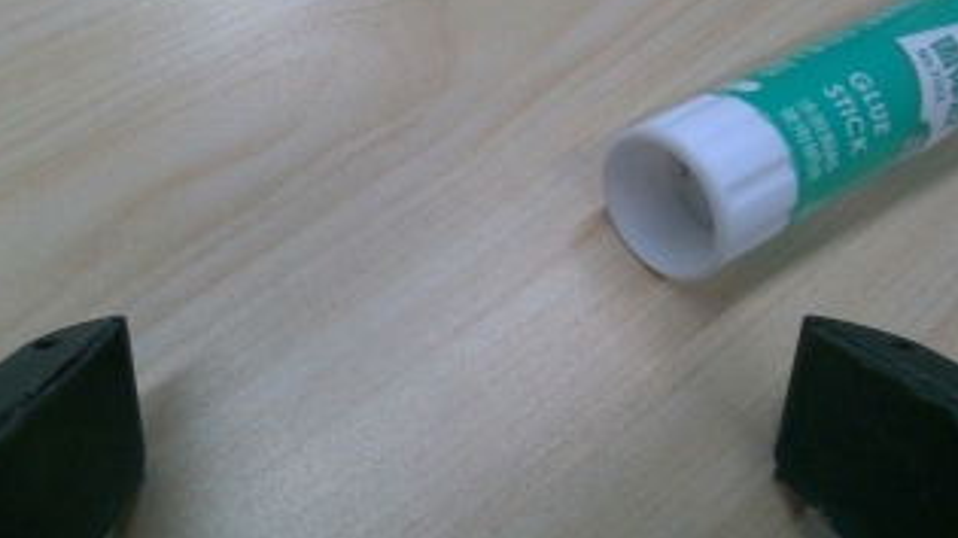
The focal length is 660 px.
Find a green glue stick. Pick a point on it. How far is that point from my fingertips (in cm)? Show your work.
Where the fingertips would meet: at (448, 342), depth: about 11.4 cm
Green glue stick: at (734, 162), depth: about 9.3 cm
Ahead = object depth - fingertip depth = 9.3 - 11.4 = -2.1 cm
Right of the fingertips: about 3.9 cm
Down from the fingertips: about -2.7 cm
Total distance = sqrt(ahead^2 + right^2 + down^2) = sqrt((-2.1)^2 + 3.9^2 + (-2.7)^2) = 5.2 cm
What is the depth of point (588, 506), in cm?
9.7
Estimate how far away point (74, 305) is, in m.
0.112
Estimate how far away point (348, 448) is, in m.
0.101
